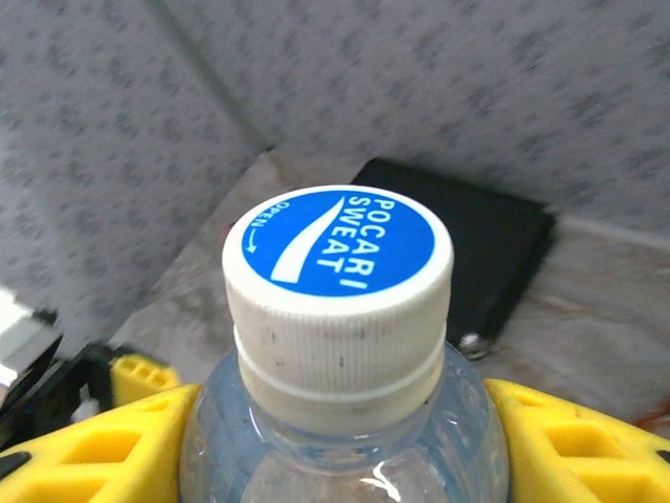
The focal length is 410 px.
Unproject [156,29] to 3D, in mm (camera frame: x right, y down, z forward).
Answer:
(-317, -391, 713)

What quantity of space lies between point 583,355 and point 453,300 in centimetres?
15.0

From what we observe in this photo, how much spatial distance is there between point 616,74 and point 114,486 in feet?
1.534

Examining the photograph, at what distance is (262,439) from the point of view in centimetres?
7.3

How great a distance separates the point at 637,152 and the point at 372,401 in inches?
19.24

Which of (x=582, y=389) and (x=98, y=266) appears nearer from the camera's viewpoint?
(x=582, y=389)

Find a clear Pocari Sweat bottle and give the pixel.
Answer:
(337,314)

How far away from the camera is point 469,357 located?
461 mm

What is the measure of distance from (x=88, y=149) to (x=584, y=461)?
2.645ft

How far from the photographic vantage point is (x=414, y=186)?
58.5 cm

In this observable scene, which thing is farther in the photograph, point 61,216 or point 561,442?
point 61,216

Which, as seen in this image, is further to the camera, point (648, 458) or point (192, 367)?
point (192, 367)

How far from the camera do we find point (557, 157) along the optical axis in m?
0.488

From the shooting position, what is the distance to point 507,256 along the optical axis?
18.55 inches

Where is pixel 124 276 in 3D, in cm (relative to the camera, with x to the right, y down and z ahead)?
(-41.9, 4.8, 80.3)

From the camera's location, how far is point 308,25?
54.6cm

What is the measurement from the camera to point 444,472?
2.75 inches

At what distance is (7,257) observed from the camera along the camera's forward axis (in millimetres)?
651
